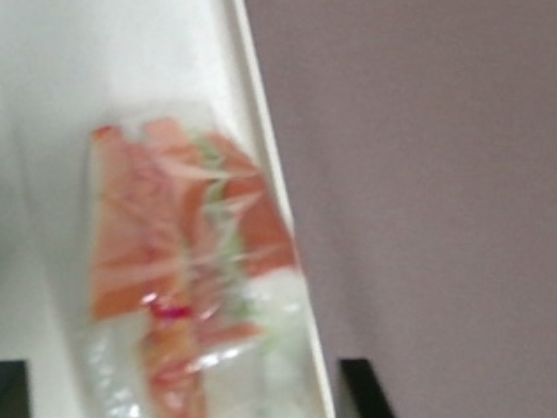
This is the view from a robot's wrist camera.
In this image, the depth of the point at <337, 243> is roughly 25.4 cm.
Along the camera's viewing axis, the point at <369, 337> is 25.7 cm out.
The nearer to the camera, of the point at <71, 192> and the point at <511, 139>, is the point at <71, 192>.
